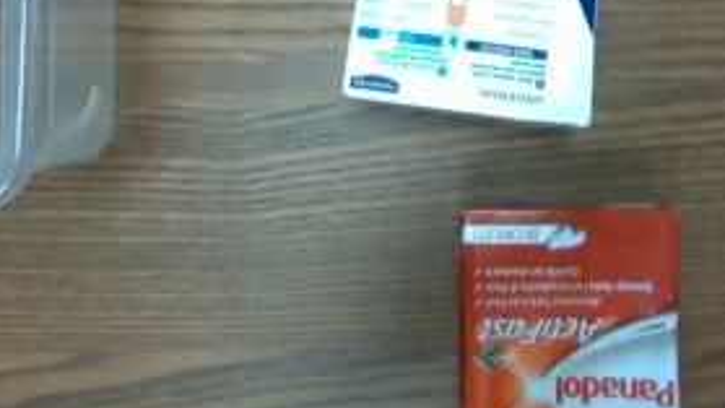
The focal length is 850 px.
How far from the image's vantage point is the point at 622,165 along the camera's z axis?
30.8 centimetres

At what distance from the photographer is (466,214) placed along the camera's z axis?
284mm

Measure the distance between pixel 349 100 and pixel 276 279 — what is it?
0.07 metres

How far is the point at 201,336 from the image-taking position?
1.067 ft

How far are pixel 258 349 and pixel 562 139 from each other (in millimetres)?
137

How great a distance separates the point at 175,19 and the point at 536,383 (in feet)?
0.60

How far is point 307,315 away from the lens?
1.054 ft

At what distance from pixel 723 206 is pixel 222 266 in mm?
183

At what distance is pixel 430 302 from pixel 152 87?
132mm

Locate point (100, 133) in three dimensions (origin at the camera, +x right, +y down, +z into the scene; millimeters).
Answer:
(-95, -26, 301)

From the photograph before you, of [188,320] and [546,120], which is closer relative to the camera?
[546,120]

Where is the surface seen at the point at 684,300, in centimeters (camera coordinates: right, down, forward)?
(11.4, 3.3, 31.1)

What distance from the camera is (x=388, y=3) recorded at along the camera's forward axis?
0.27 meters

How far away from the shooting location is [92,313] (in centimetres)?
32.8

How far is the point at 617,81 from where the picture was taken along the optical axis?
0.30 meters

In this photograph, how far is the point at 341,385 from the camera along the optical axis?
32.3cm

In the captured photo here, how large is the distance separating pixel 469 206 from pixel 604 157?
0.05 m

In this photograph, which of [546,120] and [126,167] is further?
[126,167]

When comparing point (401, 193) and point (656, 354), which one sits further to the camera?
point (401, 193)

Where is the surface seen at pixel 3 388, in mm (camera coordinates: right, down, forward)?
(-141, 72, 333)

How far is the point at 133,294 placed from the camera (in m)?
0.33
